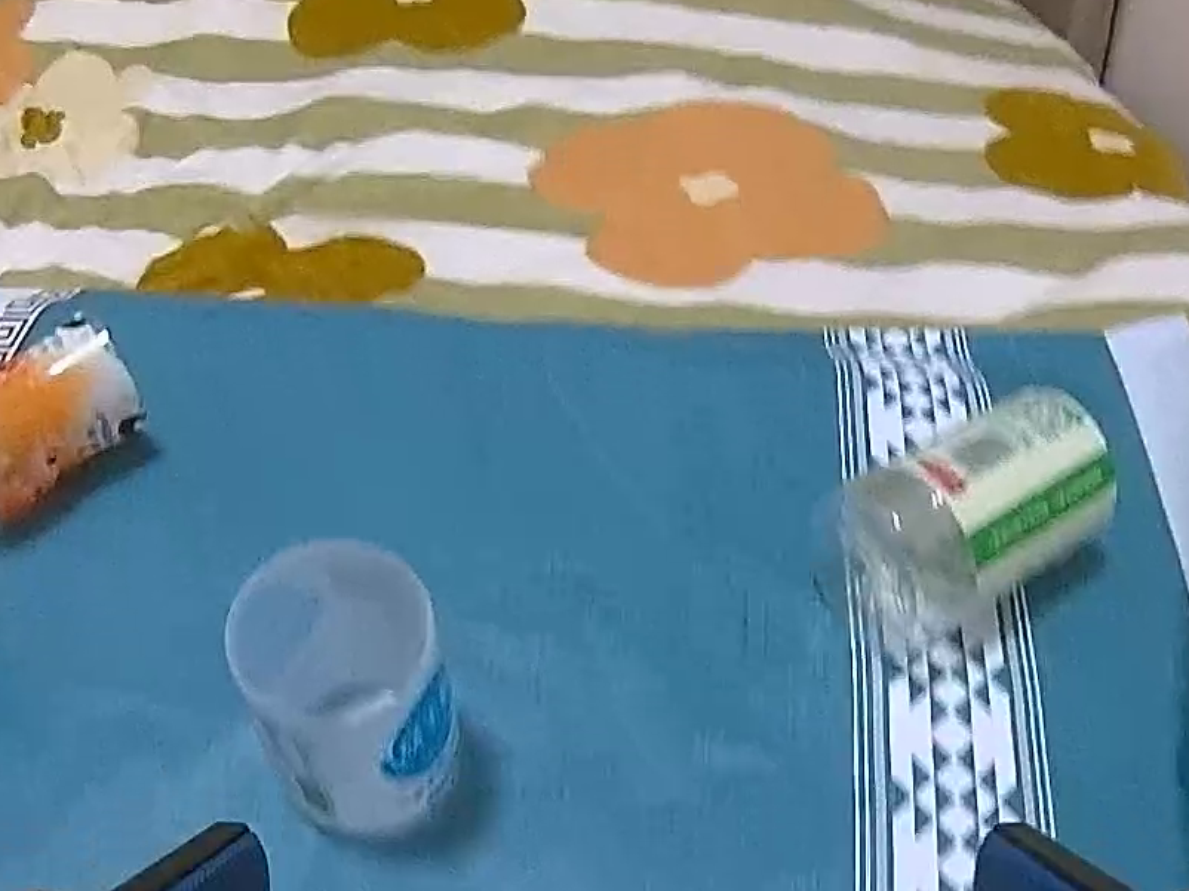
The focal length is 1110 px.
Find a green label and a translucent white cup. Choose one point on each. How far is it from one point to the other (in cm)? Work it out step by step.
Green label: at (1078, 487), depth ≈ 36.5 cm
Translucent white cup: at (337, 667), depth ≈ 30.6 cm
Gap across the image ≈ 24.9 cm
Depth gap = 36.5 - 30.6 = 5.9 cm
Total distance = √(gap across the image² + depth gap²) = √(24.9² + 5.9²) = 25.6 cm
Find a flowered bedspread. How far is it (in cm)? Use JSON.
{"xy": [518, 132], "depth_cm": 90.5}
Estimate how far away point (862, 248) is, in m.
0.819
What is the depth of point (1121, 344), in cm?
49.0
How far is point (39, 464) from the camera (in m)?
0.385
